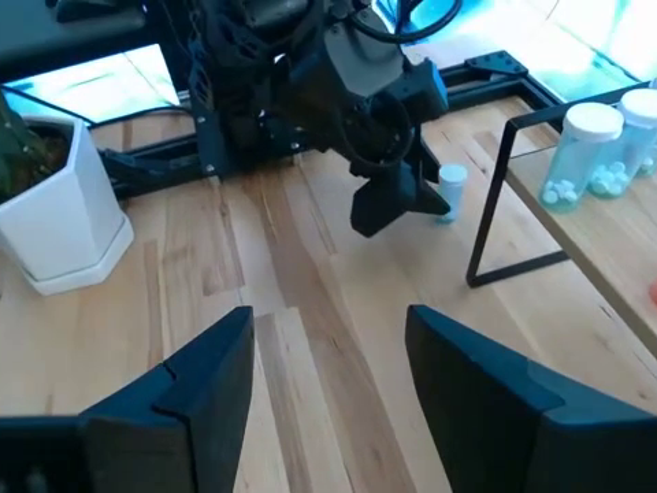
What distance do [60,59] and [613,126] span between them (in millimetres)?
832

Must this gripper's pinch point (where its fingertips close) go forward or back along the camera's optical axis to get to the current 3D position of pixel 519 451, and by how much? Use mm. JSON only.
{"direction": "back", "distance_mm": 45}

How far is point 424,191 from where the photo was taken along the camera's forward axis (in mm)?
412

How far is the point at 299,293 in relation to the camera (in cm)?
43.2

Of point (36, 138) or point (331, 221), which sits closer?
point (36, 138)

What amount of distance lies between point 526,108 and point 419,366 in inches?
22.87

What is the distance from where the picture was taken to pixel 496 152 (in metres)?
0.539

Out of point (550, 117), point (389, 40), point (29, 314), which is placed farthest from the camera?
point (29, 314)

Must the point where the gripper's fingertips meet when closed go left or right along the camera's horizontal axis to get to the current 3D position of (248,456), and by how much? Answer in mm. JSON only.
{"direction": "left", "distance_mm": 64}

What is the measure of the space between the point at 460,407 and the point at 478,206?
434mm

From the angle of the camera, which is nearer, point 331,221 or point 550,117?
point 550,117

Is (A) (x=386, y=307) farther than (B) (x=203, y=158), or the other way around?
(B) (x=203, y=158)

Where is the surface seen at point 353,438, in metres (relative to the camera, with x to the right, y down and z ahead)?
(0.019, 0.148, 0.344)

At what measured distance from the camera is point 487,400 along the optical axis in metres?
0.072

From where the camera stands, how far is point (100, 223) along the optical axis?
43.3 centimetres

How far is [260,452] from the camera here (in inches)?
13.40

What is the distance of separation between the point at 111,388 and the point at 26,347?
0.111 meters

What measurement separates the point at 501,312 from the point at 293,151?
0.297 meters

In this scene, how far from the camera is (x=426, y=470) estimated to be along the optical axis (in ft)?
1.074

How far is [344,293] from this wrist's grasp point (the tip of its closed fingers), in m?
0.320

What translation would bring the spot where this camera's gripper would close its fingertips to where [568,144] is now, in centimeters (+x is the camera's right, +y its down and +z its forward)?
(13.0, -7.5, 14.5)

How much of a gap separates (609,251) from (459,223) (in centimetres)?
21.4

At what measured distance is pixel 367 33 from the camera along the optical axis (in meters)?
0.305

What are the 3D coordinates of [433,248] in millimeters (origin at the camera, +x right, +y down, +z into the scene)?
(104, 2, 456)

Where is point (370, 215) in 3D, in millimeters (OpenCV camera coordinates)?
(35, -26, 381)

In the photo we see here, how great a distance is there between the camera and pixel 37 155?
37.6cm

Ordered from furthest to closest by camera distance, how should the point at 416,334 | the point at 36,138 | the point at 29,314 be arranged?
1. the point at 29,314
2. the point at 36,138
3. the point at 416,334
